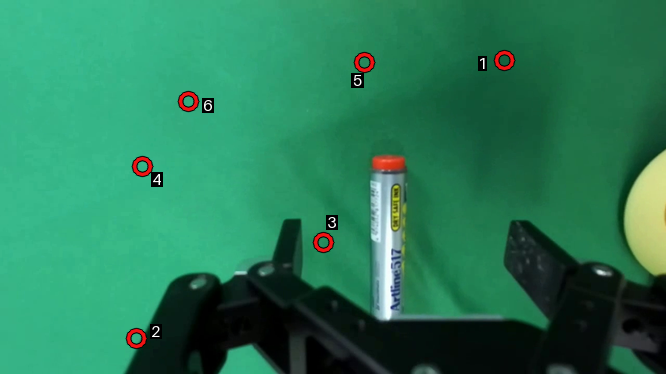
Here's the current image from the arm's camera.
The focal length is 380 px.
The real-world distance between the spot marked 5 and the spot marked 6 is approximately 94 mm.
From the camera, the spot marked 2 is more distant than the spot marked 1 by 38 mm.
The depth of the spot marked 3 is 217 mm.
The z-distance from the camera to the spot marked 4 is 207 mm.
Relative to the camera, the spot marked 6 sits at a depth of 199 mm.
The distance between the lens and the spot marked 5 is 194 mm.
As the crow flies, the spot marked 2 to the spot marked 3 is 130 mm.
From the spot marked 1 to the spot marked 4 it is 198 mm.
